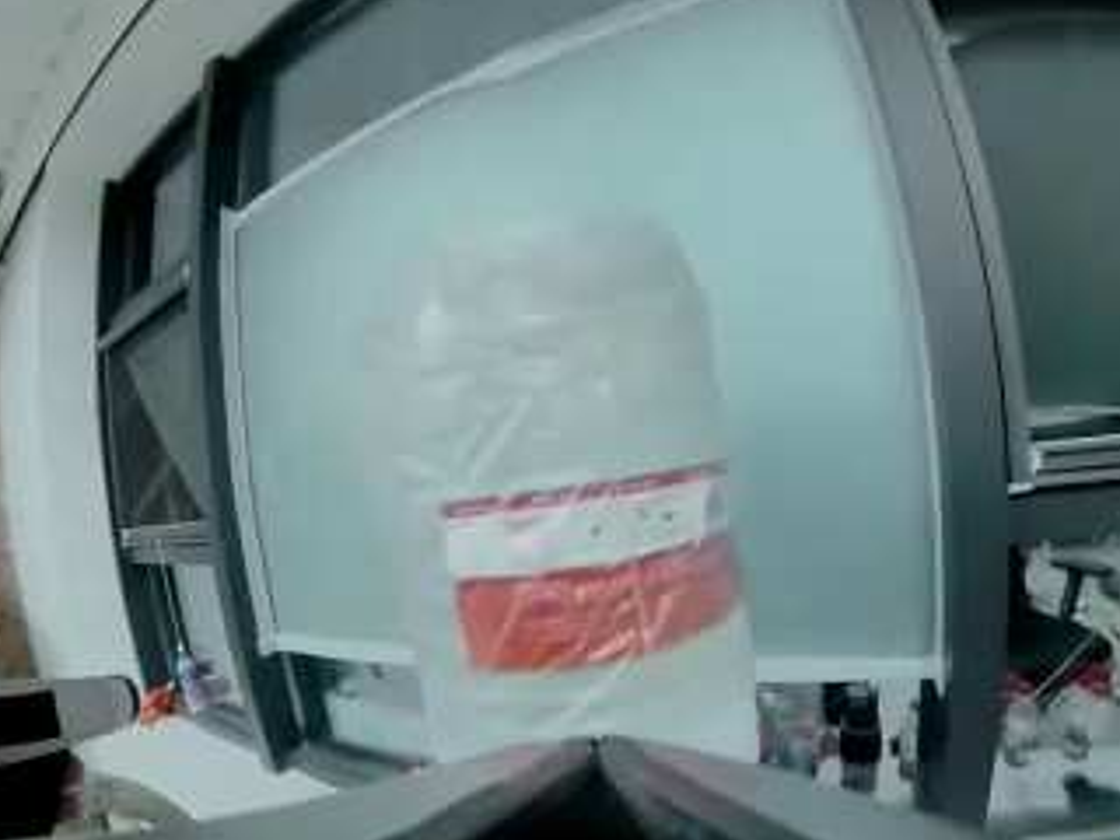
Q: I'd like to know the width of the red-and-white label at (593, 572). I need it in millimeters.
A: 97 mm wide.
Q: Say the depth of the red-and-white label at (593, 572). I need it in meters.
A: Maybe 0.274 m.
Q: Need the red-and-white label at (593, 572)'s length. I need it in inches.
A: Probably 6.6 in.
